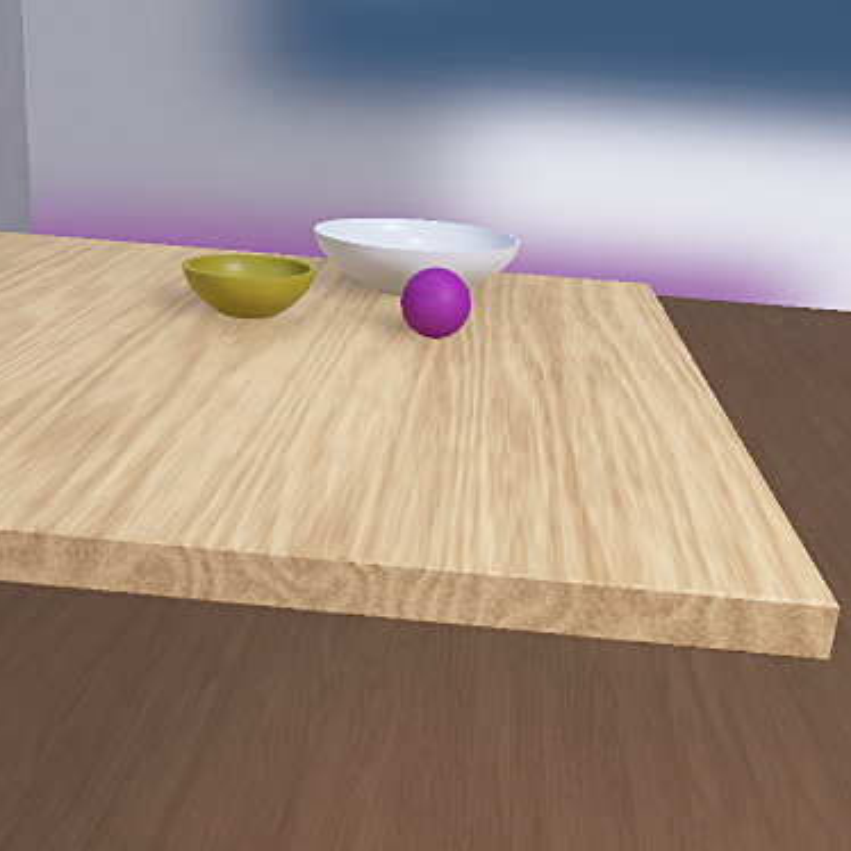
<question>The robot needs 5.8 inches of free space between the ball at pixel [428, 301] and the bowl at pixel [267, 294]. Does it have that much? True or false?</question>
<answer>false</answer>
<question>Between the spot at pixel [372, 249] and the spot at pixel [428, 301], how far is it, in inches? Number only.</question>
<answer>5.7</answer>
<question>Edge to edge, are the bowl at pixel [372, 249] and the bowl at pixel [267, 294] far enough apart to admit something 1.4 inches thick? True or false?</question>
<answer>true</answer>
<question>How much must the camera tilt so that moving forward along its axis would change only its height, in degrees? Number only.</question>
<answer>72</answer>
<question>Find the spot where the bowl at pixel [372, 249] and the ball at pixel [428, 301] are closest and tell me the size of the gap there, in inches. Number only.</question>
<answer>2.9</answer>
